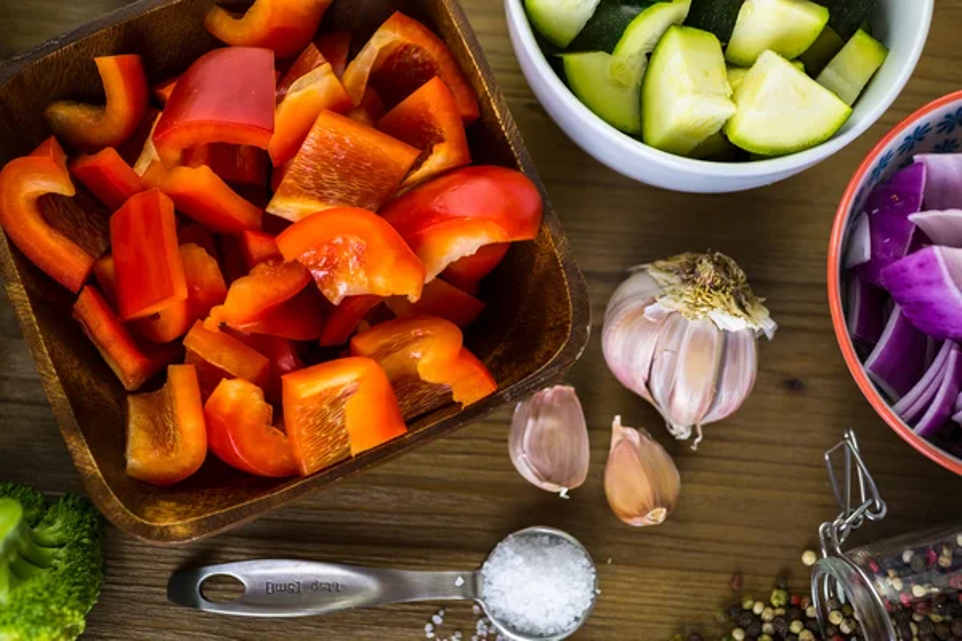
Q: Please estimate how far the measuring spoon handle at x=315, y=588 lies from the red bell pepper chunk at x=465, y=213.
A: Best guess: 127 millimetres.
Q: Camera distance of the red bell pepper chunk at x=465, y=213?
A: The camera is 368 millimetres from the red bell pepper chunk at x=465, y=213.
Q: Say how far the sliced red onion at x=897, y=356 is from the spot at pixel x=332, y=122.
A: Looks like 167 millimetres.
